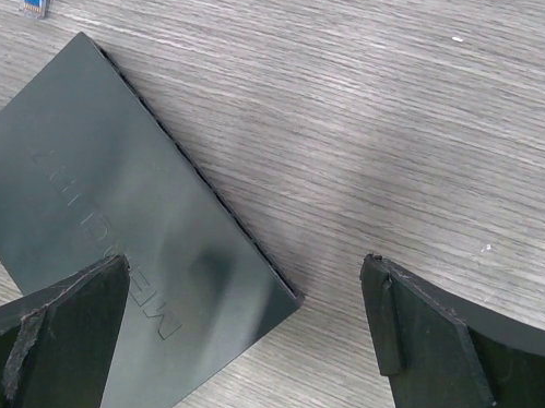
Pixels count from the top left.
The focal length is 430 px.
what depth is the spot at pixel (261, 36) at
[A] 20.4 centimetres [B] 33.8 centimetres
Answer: A
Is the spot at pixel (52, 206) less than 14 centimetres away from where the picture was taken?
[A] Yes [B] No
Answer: B
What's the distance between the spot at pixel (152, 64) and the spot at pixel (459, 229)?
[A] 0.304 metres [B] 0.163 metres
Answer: B
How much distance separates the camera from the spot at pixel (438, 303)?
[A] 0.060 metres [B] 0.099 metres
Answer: B
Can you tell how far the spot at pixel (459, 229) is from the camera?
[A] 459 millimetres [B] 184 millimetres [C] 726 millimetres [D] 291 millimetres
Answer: B
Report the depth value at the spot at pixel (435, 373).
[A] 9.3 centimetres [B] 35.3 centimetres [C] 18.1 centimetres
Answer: A
